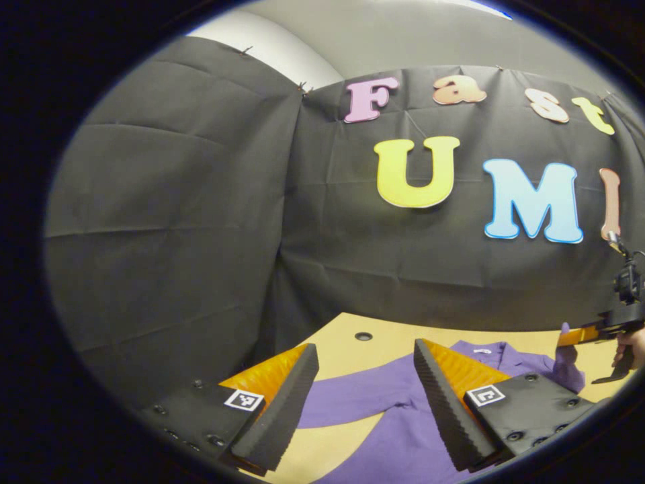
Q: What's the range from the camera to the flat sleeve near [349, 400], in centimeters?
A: roughly 20.1 centimeters
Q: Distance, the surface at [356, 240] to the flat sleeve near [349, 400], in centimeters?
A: roughly 45.6 centimeters
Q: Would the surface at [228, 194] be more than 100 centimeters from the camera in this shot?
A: no
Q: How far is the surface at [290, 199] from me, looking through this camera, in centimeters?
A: roughly 74.5 centimeters
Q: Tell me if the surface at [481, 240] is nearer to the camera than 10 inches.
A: no
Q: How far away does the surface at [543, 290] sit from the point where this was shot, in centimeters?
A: roughly 29.5 centimeters
